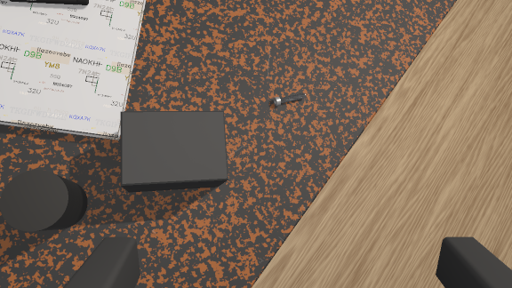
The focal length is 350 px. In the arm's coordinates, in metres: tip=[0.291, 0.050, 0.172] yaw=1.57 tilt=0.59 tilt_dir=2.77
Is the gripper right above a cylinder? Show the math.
Cylinder: at (42, 202)
Spot straight below the gripper: (200, 231)
Offset right in the picture ≈ -0.116 m
Offset up in the picture ≈ 0.023 m
Picture right, in the arm's axes = (cos(yaw), sin(yaw)) = (cos(1.57), sin(1.57)) = (0.001, 1.000)
Picture up, in the arm's axes = (-sin(yaw), cos(yaw)) = (-1.000, 0.001)
Move = offset right * picture right + offset up * picture up = -0.116 * (0.001, 1.000) + 0.023 * (-1.000, 0.001) = (-0.023, -0.116) m
New position = tip + move = (0.291, 0.050) + (-0.023, -0.116) = (0.268, -0.066) m
Length of the move = sqrt((-0.023)^2 + (-0.116)^2) = 0.118 m
Lined up (within 0.02 m)? 0.118 >= 0.02, so no
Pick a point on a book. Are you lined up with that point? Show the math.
Book: at (58, 42)
Spot straight below the gripper: (200, 231)
Offset right in the picture ≈ -0.136 m
Offset up in the picture ≈ 0.168 m
Picture right, in the arm's axes = (cos(yaw), sin(yaw)) = (cos(1.57), sin(1.57)) = (0.001, 1.000)
Picture up, in the arm's axes = (-sin(yaw), cos(yaw)) = (-1.000, 0.001)
Move = offset right * picture right + offset up * picture up = -0.136 * (0.001, 1.000) + 0.168 * (-1.000, 0.001) = (-0.168, -0.136) m
New position = tip + move = (0.291, 0.050) + (-0.168, -0.136) = (0.123, -0.086) m
Length of the move = sqrt((-0.168)^2 + (-0.136)^2) = 0.216 m
Lined up (within 0.02 m)? 0.216 >= 0.02, so no
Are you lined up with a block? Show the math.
Block: at (172, 150)
Spot straight below the gripper: (200, 231)
Offset right in the picture ≈ -0.030 m
Offset up in the picture ≈ 0.063 m
Picture right, in the arm's axes = (cos(yaw), sin(yaw)) = (cos(1.57), sin(1.57)) = (0.001, 1.000)
Picture up, in the arm's axes = (-sin(yaw), cos(yaw)) = (-1.000, 0.001)
Move = offset right * picture right + offset up * picture up = -0.030 * (0.001, 1.000) + 0.063 * (-1.000, 0.001) = (-0.063, -0.030) m
New position = tip + move = (0.291, 0.050) + (-0.063, -0.030) = (0.228, 0.020) m
Length of the move = sqrt((-0.063)^2 + (-0.030)^2) = 0.070 m
Lined up (within 0.02 m)? 0.070 >= 0.02, so no
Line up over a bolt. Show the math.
Bolt: at (288, 99)
Spot straight below the gripper: (200, 231)
Offset right in the picture ≈ 0.087 m
Offset up in the picture ≈ 0.135 m
Picture right, in the arm's axes = (cos(yaw), sin(yaw)) = (cos(1.57), sin(1.57)) = (0.001, 1.000)
Picture up, in the arm's axes = (-sin(yaw), cos(yaw)) = (-1.000, 0.001)
Move = offset right * picture right + offset up * picture up = 0.087 * (0.001, 1.000) + 0.135 * (-1.000, 0.001) = (-0.135, 0.087) m
New position = tip + move = (0.291, 0.050) + (-0.135, 0.087) = (0.156, 0.137) m
Length of the move = sqrt((-0.135)^2 + 0.087^2) = 0.161 m
Already lined up (within 0.02 m)? 0.161 >= 0.02, so no
